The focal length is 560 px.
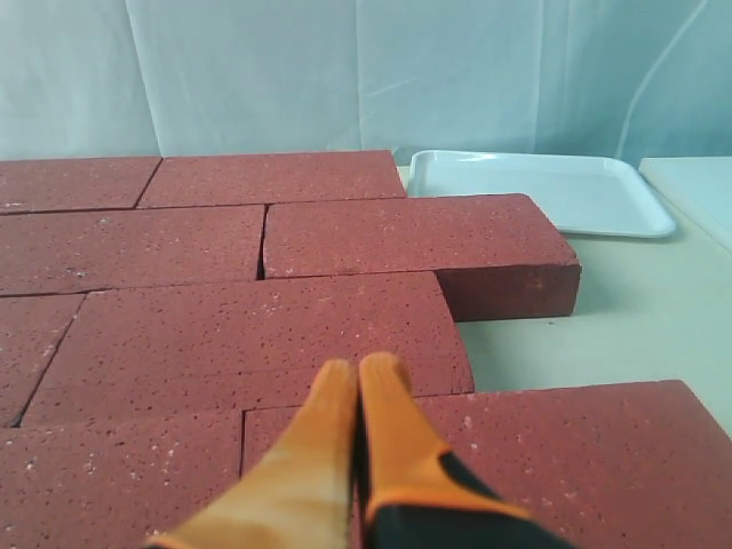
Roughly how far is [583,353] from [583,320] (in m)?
0.04

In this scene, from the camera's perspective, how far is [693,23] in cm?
65.9

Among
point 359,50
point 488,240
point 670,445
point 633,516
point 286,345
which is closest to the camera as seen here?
point 633,516

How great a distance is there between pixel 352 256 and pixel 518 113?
1.259ft

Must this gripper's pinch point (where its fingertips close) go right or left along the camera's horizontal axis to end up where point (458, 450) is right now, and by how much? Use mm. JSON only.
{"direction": "right", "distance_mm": 45}

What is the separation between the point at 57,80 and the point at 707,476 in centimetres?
68.3

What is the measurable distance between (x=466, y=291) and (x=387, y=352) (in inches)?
4.52

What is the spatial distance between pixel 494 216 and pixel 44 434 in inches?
13.88

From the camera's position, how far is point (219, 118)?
66.9cm

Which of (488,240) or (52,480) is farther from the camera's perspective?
(488,240)

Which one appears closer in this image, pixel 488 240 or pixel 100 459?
pixel 100 459

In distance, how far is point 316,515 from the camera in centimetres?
6.4

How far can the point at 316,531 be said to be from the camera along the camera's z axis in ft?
0.20

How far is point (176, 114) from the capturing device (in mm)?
662

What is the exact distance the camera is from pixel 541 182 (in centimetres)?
65.5

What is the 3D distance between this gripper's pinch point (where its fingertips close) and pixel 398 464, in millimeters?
43

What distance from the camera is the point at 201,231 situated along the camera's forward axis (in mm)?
451

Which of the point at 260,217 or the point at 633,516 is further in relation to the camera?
the point at 260,217

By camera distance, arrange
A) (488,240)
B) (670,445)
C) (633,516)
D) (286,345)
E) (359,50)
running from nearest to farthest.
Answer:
(633,516) < (670,445) < (286,345) < (488,240) < (359,50)

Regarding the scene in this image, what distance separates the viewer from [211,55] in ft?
2.08

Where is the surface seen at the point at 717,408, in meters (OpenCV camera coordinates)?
(0.226, 0.101, 0.364)

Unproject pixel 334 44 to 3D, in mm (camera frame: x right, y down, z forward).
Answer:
(-34, -234, 641)

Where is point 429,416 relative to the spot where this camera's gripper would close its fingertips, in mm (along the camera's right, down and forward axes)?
(33, 51, 163)

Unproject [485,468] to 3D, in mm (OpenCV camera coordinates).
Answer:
(55, 99, 258)

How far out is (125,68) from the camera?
2.068 ft

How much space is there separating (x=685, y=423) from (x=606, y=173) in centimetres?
45.0

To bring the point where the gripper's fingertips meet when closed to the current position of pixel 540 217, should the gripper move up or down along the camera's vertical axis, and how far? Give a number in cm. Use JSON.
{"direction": "up", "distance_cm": 6.0}
